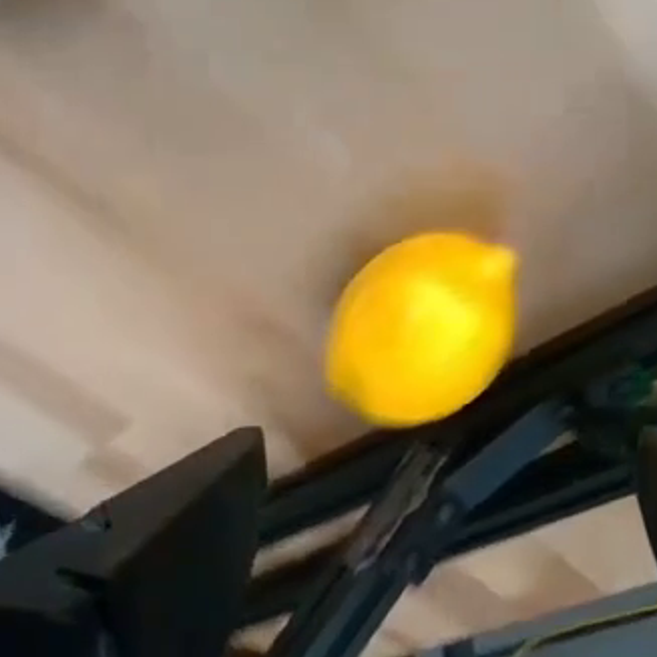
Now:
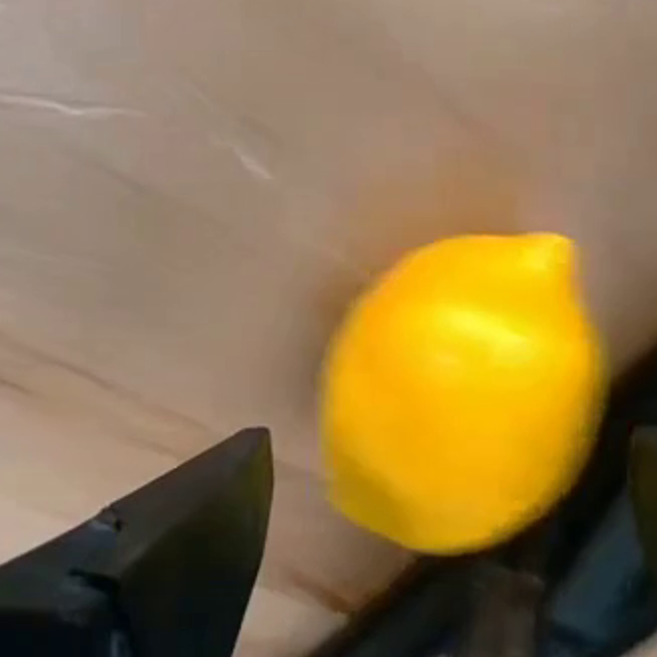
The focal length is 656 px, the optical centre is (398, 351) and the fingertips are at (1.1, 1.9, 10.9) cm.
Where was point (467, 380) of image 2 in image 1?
[428, 331]
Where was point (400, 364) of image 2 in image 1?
[394, 306]
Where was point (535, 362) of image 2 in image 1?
[472, 330]
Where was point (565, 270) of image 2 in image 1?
[509, 274]
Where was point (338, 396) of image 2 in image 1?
[346, 320]
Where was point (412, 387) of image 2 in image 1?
[397, 321]
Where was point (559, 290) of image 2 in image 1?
[501, 287]
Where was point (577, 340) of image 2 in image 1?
[501, 322]
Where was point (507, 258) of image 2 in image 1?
[477, 256]
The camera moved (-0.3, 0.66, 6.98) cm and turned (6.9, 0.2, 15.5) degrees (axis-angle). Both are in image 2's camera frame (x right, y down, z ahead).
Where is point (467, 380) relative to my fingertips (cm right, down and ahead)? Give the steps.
Same point in image 1: (428, 331)
Lens distortion: small
Without the rotation = (428, 331) rotated by (-6.9, -0.2, -15.5) degrees = (430, 402)
Parallax in x = 430 - 467 = -37 px
Pixels from centre = 430 - 398 = 32 px
Depth = (focal length × move right - pixels from centre × move ahead) / parallax = (656 × (-0.3) - 32 × 6.98) / (-37) = (-196.8 - 223.36) / (-37) = -420.16 / (-37) = 11.4 cm
Right of the camera = (x - centre x) × depth / focal length = (467 - 398) × 11.4 / 656 = 1.2 cm
Down from the camera = (y - centre y) × depth / focal length = (380 - 351) × 11.4 / 656 = 0.5 cm
Offset = (right, down, depth) - fingertips = (1.2, 0.5, 11.4) - (1.1, 1.9, 10.9) = (0.1, -1.4, 0.5) cm
Between the fingers? maybe
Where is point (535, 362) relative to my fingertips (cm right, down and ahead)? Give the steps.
Same point in image 1: (472, 330)
Lens distortion: small
Without the rotation = (472, 330) rotated by (-6.9, -0.2, -15.5) degrees = (472, 389)
Parallax in x = 472 - 535 = -63 px
Pixels from centre = 472 - 398 = 74 px
Depth = (focal length × move right - pixels from centre × move ahead) / parallax = (656 × (-0.3) - 74 × 6.98) / (-63) = (-196.8 - 516.52) / (-63) = -713.32 / (-63) = 11.3 cm
Right of the camera = (x - centre x) × depth / focal length = (535 - 398) × 11.3 / 656 = 2.4 cm
Down from the camera = (y - centre y) × depth / focal length = (362 - 351) × 11.3 / 656 = 0.2 cm
Offset = (right, down, depth) - fingertips = (2.4, 0.2, 11.3) - (1.1, 1.9, 10.9) = (1.3, -1.7, 0.4) cm
Between the fingers? maybe
